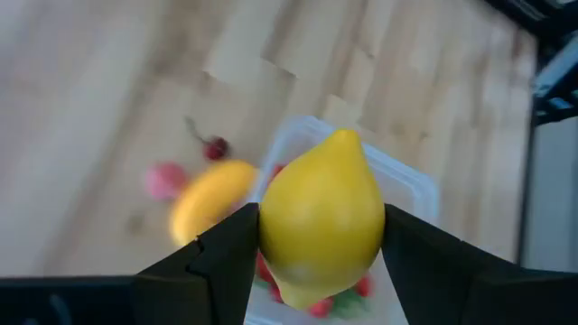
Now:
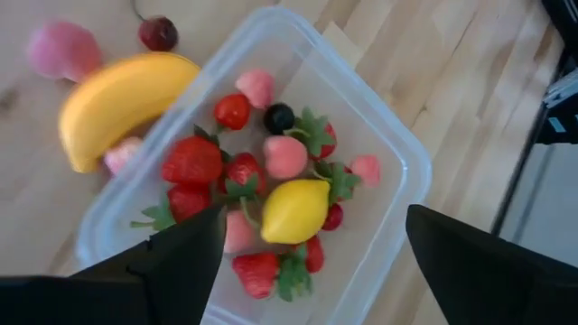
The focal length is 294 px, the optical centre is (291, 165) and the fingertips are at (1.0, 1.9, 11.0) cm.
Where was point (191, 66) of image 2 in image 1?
[248, 167]
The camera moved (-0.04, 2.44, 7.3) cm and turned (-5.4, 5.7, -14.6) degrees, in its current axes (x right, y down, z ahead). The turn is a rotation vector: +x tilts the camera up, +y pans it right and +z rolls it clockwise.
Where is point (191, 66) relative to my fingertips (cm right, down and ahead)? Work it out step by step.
In image 1: (248, 167)
Lens distortion: small
With the camera's turn undone = (248, 167) rotated by (5.4, -5.7, 14.6) degrees = (222, 124)
Shift in y = 124 - 66 = 58 px
Pixels from centre = 124 - 165 = -41 px
Depth = (focal length · move down - pixels from centre · move ahead) / shift = (294 · 2.44 - (-41) · 7.3) / 58 = (717.36 - (-299.3)) / 58 = 1016.66 / 58 = 17.5 cm
Right of the camera = (x - centre x) · depth / focal length = (191 - 291) · 17.5 / 294 = -6.0 cm
Down from the camera = (y - centre y) · depth / focal length = (66 - 165) · 17.5 / 294 = -5.9 cm
Offset = (right, down, depth) - fingertips = (-6.0, -5.9, 17.5) - (1.0, 1.9, 11.0) = (-7.0, -7.8, 6.5) cm
Between the fingers? no
